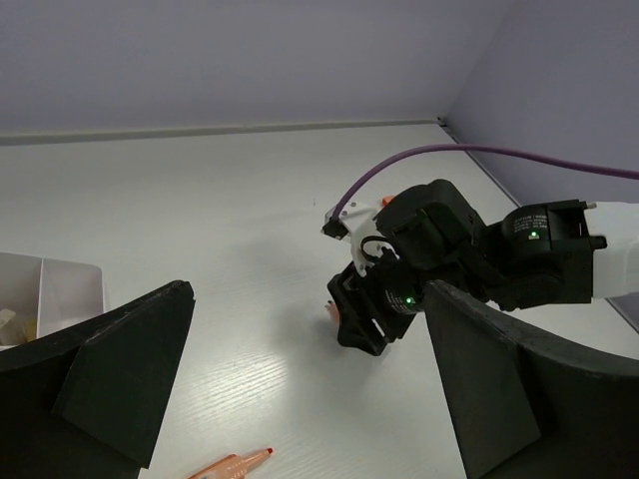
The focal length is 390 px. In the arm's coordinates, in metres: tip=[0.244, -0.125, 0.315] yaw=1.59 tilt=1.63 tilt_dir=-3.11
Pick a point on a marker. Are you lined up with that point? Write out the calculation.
Marker: pixel (238, 464)
Going straight down, the gripper lands at: (225, 472)
Error right in the picture ~ 0.010 m
Error up in the picture ~ 0.005 m
Picture right, in the arm's axes = (cos(yaw), sin(yaw)) = (cos(1.59), sin(1.59)) = (-0.019, 1.000)
Picture up, in the arm's axes = (-sin(yaw), cos(yaw)) = (-1.000, -0.019)
Move = error right * picture right + error up * picture up = 0.010 * (-0.019, 1.000) + 0.005 * (-1.000, -0.019) = (-0.005, 0.010) m
Goal = tip + move = (0.244, -0.125) + (-0.005, 0.010) = (0.239, -0.115) m
Length of the move = sqrt((-0.005)**2 + 0.010**2) = 0.011 m
Lined up (within 0.02 m)? 0.011 < 0.02, so yes
